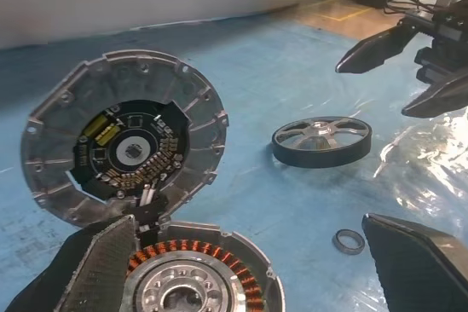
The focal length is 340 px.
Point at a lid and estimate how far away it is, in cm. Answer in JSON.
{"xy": [132, 125], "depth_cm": 14.0}
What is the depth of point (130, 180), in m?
0.153
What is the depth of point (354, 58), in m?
0.314
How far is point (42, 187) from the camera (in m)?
0.131
